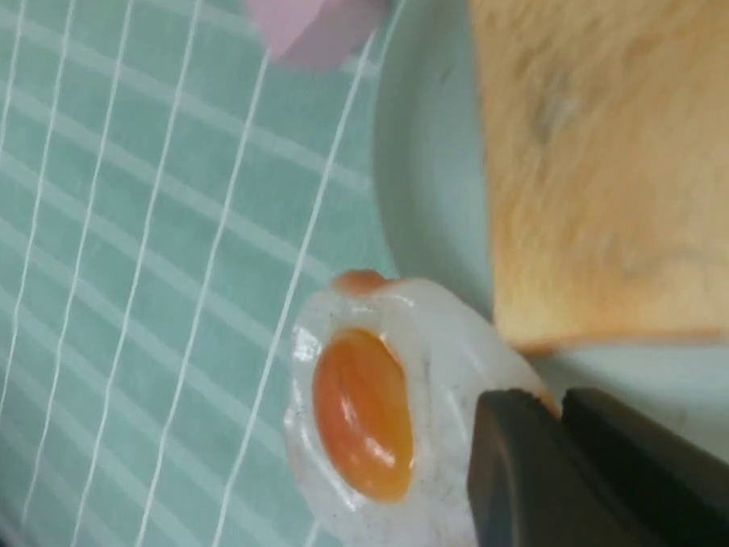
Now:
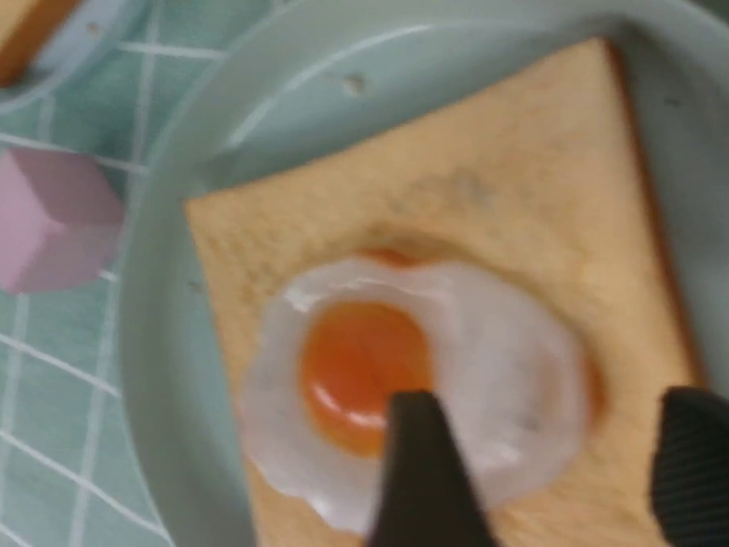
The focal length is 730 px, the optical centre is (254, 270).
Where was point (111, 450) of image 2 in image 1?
[332, 224]
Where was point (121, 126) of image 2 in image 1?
out of view
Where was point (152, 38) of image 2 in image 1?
out of view
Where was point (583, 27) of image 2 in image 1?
out of view
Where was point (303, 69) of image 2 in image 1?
out of view
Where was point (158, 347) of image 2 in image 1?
[405, 124]
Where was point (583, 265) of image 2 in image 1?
out of view
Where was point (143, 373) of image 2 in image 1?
[389, 146]
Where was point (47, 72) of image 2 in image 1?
out of view
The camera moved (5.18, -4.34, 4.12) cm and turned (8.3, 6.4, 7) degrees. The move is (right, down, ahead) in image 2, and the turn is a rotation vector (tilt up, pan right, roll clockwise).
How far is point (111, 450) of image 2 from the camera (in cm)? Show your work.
Same point in image 1: (332, 224)
Lens distortion: small
Without the rotation = (332, 224) rotated by (-8.3, -6.4, -7) degrees = (251, 326)
Parallax in x = 251 - 111 = 140 px
Pixels from centre = 251 - 254 = -3 px
Depth = (focal length × move right - pixels from centre × move ahead) / parallax = (730 × 5.18 - (-3) × 4.12) / 140 = (3781.4 - (-12.36)) / 140 = 3793.76 / 140 = 27.1 cm
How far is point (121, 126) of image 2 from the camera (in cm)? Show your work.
Same point in image 1: out of view, so can't triangulate
Estimated depth ≈ 25.8 cm
